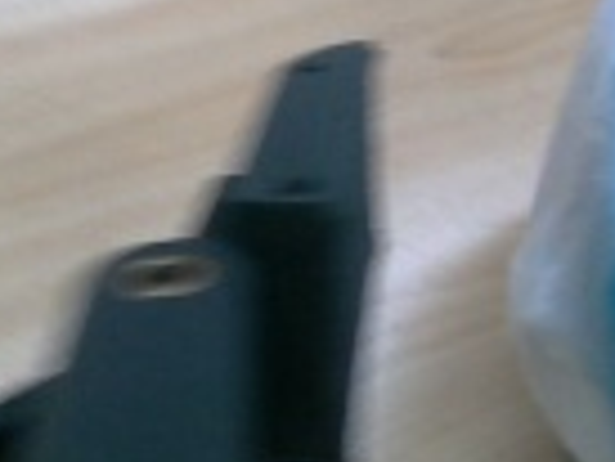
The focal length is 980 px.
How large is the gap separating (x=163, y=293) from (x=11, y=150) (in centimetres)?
18.1

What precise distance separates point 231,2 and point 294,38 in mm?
21

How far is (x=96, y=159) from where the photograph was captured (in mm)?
250

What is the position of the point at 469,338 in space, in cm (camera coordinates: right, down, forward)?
(4.0, 2.6, 24.0)

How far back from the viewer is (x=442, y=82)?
0.923ft

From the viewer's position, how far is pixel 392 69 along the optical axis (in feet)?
0.921

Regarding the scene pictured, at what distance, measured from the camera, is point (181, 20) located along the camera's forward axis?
278mm

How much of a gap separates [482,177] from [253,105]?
66 mm

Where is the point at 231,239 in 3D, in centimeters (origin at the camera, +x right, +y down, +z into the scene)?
(-0.6, 0.1, 8.5)

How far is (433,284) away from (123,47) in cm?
10.5

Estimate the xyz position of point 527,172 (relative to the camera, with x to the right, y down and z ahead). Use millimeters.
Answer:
(62, -17, 269)

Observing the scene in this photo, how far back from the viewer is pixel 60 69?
0.859ft

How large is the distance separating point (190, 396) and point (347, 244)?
2.1 cm

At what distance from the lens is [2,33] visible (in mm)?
265

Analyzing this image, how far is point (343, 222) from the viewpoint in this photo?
0.082 m

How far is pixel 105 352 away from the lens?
7.3 cm

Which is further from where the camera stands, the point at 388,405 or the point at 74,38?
the point at 74,38

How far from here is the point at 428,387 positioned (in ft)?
0.758

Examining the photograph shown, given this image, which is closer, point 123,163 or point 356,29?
point 123,163

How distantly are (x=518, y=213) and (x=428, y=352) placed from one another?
51 millimetres
